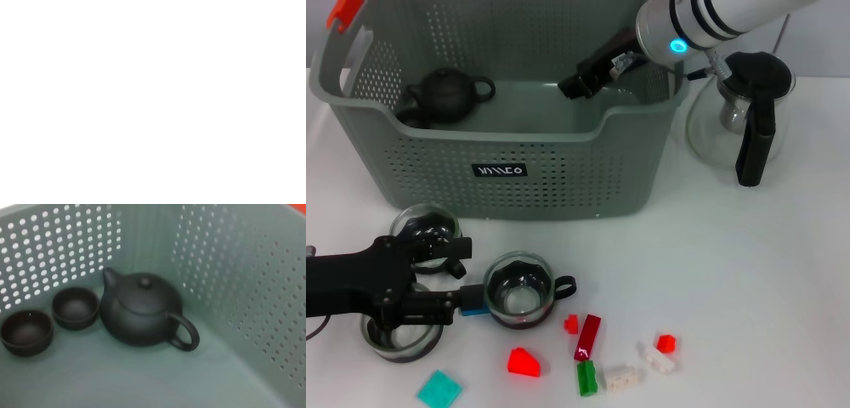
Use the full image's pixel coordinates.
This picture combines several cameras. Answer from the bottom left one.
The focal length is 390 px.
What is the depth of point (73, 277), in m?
0.41
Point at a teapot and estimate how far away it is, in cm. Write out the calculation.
Pixel: (142, 310)
Edges: (100, 305), (182, 312)
Size in pixels = sqrt((182 - 100)^2 + (312 - 305)^2) = 82 px
Actual size ≈ 8.3 cm
Distance from the camera = focal length * actual size / size in pixels = 390 * 8.3 / 82 = 39.5 cm
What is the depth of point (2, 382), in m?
0.36
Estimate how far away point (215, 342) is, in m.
0.41
